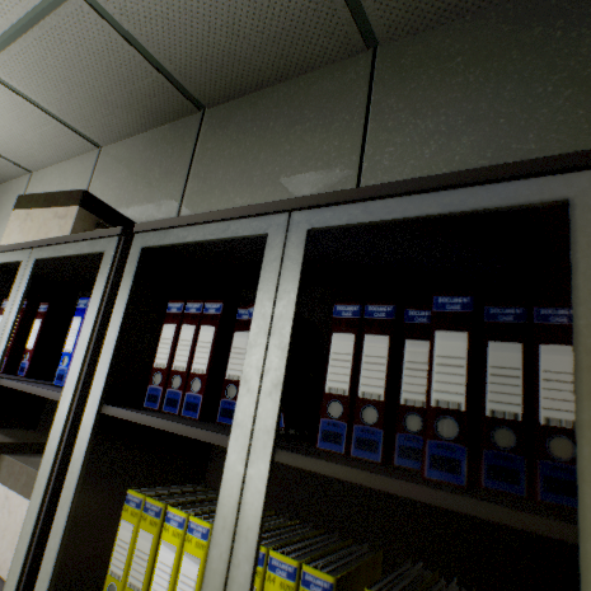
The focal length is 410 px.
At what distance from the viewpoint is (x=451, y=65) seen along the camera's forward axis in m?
1.52

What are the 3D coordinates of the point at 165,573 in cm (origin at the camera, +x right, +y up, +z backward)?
(-32, -67, -98)

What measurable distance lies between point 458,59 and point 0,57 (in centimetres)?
227

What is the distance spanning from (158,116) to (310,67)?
1011 mm

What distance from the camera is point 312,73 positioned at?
1.90m

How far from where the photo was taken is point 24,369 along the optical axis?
5.49 feet

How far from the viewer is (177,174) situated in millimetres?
2200

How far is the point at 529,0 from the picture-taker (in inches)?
56.8

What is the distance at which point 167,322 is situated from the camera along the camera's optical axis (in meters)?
1.23

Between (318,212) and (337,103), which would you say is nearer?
(318,212)

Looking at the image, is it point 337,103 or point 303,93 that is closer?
point 337,103

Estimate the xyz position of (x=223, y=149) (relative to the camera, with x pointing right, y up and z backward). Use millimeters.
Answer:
(-381, 755, -2062)

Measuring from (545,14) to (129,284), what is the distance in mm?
1611

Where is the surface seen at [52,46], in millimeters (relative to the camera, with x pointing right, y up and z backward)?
(-1218, 1246, -1932)

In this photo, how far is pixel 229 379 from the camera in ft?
3.66

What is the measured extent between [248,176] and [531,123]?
113 centimetres

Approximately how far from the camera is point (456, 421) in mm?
697

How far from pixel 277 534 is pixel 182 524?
237 millimetres

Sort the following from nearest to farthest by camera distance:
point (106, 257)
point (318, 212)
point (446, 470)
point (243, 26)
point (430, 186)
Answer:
point (446, 470)
point (430, 186)
point (318, 212)
point (106, 257)
point (243, 26)

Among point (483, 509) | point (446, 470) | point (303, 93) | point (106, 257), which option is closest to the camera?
point (483, 509)

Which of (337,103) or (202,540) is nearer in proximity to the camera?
(202,540)

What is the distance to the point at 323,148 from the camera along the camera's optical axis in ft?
5.63

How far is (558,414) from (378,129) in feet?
4.09
